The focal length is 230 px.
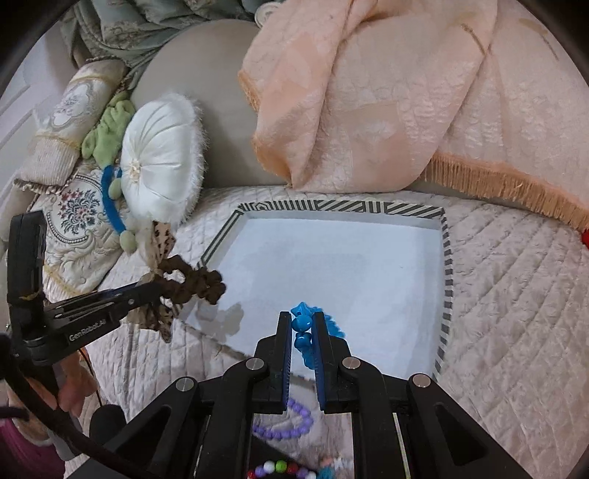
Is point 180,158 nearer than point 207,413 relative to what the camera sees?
No

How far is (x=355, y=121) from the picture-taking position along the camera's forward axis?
282mm

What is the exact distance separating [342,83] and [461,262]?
295mm

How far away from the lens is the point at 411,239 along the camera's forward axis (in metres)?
0.26

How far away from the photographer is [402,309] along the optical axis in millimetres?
214

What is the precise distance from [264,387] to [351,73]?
367 millimetres

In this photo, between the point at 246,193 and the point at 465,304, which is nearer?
the point at 465,304

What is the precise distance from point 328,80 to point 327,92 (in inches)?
0.80

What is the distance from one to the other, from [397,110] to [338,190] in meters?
0.17

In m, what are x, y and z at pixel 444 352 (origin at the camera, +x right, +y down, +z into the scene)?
(0.119, 0.072, 0.143)

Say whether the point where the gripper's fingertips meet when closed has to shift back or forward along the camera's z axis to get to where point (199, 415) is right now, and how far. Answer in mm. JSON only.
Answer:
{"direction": "back", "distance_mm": 74}

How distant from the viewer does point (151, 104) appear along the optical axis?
1.262ft

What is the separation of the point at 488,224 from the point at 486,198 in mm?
51

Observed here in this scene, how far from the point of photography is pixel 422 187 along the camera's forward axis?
0.30 m

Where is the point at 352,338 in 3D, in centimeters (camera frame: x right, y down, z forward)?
(5.7, 7.7, 21.5)

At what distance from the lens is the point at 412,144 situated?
244mm

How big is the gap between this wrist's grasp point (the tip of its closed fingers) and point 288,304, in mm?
138

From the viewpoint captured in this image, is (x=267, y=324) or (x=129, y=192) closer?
(x=267, y=324)

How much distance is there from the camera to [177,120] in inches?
15.07

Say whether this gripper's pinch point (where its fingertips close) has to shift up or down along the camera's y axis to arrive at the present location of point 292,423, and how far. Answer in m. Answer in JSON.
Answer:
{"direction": "down", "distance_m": 0.119}

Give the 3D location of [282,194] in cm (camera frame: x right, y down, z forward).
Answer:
(-2.8, -13.5, 44.3)

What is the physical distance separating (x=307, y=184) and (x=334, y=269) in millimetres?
201

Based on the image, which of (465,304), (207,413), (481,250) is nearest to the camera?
(207,413)

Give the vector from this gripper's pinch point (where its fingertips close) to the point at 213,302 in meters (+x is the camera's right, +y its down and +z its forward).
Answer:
(-0.089, 0.007, 0.098)

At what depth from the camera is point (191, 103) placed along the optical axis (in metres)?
0.39

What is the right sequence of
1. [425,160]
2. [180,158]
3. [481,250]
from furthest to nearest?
1. [180,158]
2. [425,160]
3. [481,250]

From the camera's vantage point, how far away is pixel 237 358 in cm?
24.2
